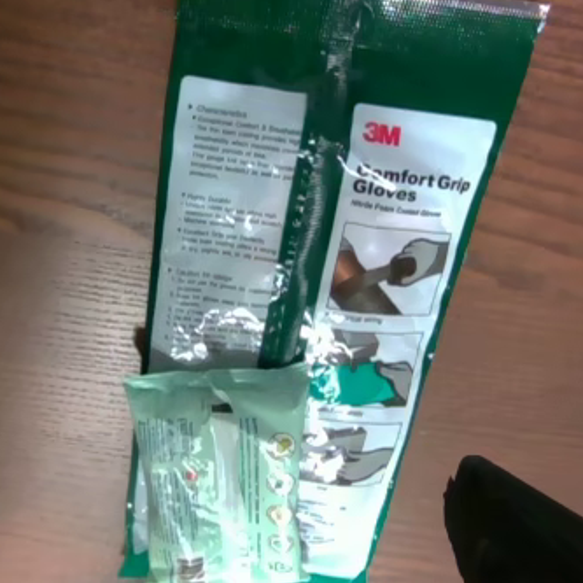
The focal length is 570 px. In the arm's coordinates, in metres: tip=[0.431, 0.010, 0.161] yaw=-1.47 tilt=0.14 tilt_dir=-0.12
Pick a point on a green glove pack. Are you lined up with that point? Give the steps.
Green glove pack: pixel (351, 198)
Going straight down, the gripper lands at: (199, 246)
Gap right in the picture ≈ 0.064 m
Gap up in the picture ≈ 0.022 m
Picture right, in the arm's axes = (cos(yaw), sin(yaw)) = (cos(-1.47), sin(-1.47)) = (0.101, -0.995)
Picture up, in the arm's axes = (-sin(yaw), cos(yaw)) = (0.995, 0.101)
Move = gap right × picture right + gap up × picture up = 0.064 × (0.101, -0.995) + 0.022 × (0.995, 0.101) = (0.028, -0.061) m
Goal = tip + move = (0.431, 0.010) + (0.028, -0.061) = (0.459, -0.051) m
Length of the move = √(0.028² + (-0.061)²) = 0.067 m
Lined up (within 0.02 m)? 0.067 ≥ 0.02, so no
